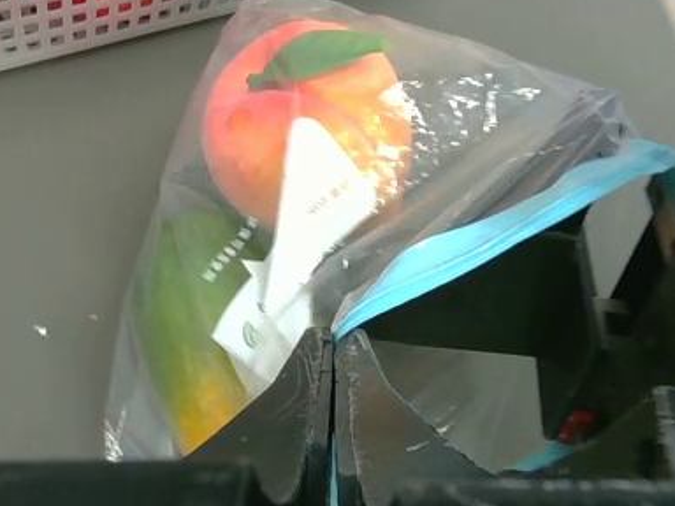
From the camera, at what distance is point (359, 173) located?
198 millimetres

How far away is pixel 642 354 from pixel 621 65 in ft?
1.009

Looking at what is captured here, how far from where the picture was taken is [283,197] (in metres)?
0.195

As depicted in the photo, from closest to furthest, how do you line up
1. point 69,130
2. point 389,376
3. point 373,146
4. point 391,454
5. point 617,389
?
point 391,454, point 617,389, point 373,146, point 389,376, point 69,130

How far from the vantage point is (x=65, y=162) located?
0.306m

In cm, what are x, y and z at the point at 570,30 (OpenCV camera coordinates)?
(14.4, -13.8, 42.7)

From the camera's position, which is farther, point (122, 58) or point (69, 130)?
point (122, 58)

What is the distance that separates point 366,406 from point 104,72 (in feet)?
0.928

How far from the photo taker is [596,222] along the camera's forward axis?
35.9cm

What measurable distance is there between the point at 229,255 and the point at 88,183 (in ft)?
0.417

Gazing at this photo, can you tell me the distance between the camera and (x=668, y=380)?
5.92 inches

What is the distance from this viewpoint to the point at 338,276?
172mm

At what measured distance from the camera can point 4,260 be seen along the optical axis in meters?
0.278

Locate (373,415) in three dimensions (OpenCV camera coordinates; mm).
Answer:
(5, 23, 97)

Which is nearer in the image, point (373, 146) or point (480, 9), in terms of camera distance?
point (373, 146)

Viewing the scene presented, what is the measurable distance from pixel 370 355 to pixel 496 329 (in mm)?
126

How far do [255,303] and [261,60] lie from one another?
0.085 m

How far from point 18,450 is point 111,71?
0.603 ft

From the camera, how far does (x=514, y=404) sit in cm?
29.8

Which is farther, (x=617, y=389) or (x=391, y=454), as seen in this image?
(x=617, y=389)

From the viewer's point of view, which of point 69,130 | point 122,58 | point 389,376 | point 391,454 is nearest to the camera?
point 391,454

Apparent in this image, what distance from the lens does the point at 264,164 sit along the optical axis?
21.1 cm

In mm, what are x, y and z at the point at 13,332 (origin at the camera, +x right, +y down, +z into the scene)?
(-127, 31, 266)
